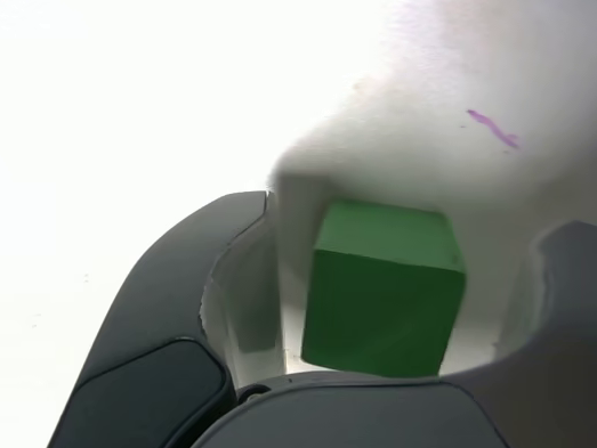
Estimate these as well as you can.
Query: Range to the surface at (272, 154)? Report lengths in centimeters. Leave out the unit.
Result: 15.2
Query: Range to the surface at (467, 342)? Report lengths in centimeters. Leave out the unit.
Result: 16.7
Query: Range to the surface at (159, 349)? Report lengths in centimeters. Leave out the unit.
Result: 7.2
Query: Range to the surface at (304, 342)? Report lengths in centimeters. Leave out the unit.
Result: 12.8
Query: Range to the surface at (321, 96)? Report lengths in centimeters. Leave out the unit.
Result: 14.2
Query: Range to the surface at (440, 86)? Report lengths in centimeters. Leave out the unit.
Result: 13.5
